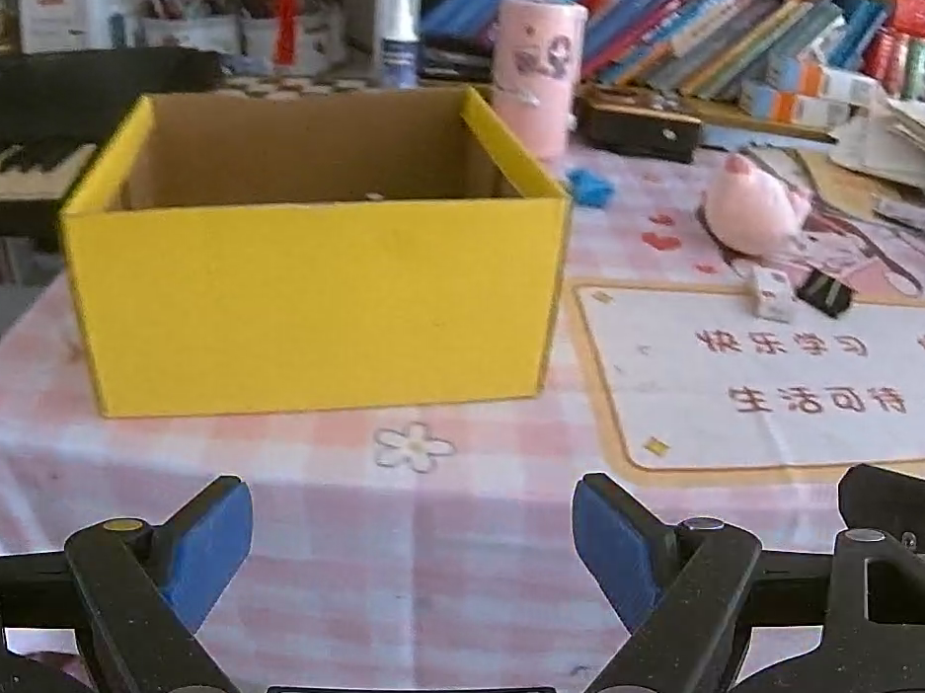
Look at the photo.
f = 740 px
**Question:** Test: the yellow cardboard box at 338,251 width greater than 50 cm? Return JSON.
**Answer:** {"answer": false}

**Question:** Could you check which is nearer to the camera, the small white box at 52,19 or the yellow cardboard box at 338,251? Return JSON.
**Answer:** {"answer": "yellow cardboard box"}

